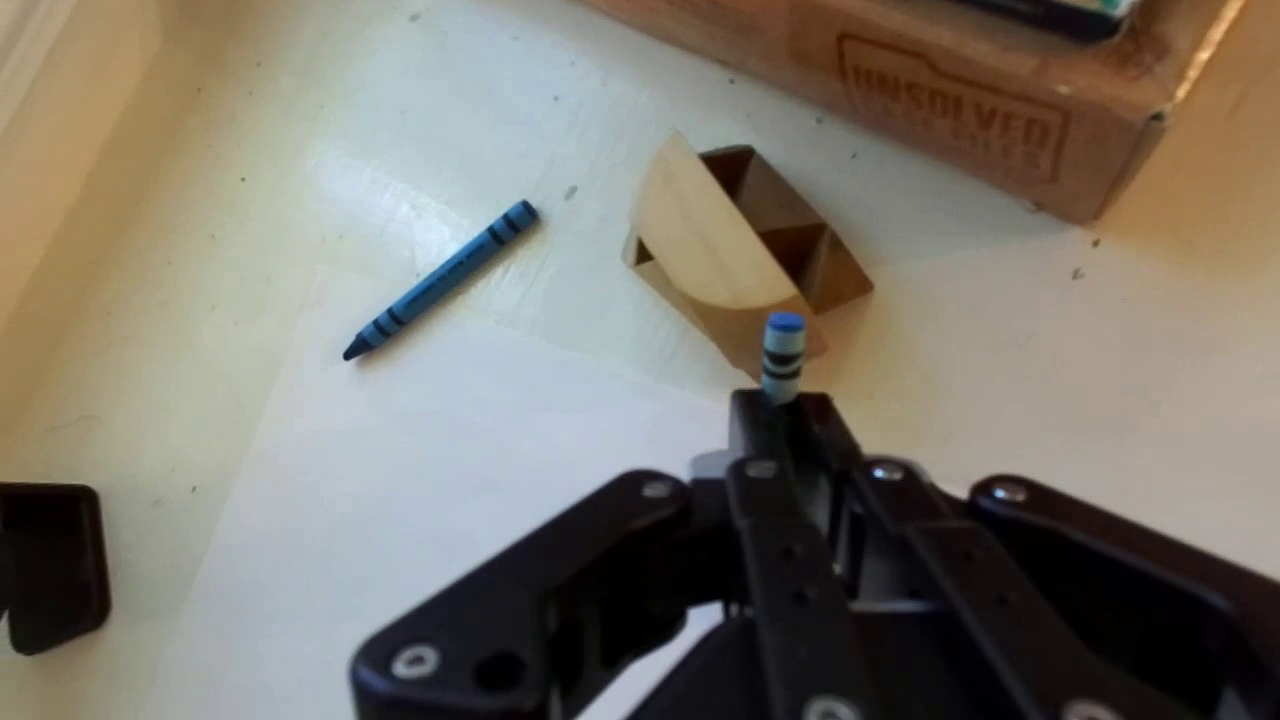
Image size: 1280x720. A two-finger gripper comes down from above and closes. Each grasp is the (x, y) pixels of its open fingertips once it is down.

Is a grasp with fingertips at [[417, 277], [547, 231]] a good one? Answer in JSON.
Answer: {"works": false, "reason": "slips"}

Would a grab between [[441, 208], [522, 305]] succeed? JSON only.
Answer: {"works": true}

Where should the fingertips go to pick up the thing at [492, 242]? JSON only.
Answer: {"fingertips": [[422, 257], [459, 322]]}

